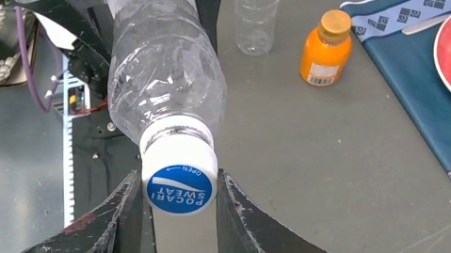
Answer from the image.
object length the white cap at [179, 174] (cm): 4.1
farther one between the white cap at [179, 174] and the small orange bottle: small orange bottle
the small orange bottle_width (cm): 6.2
